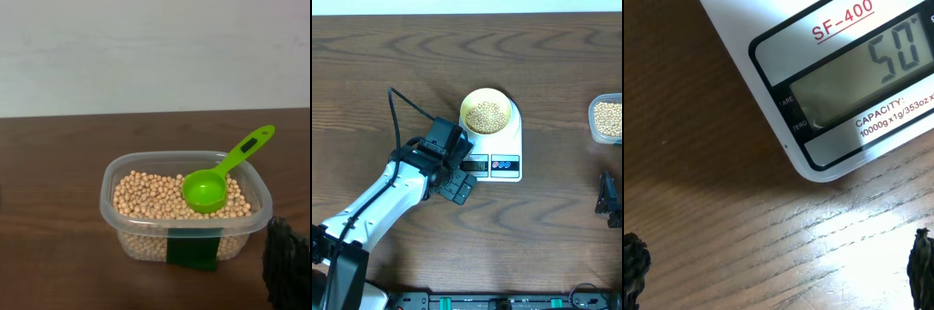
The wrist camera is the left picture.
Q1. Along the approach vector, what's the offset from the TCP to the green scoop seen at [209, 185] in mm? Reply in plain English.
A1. Still 178 millimetres.

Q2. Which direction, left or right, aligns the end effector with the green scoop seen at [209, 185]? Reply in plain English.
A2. I'm going with right.

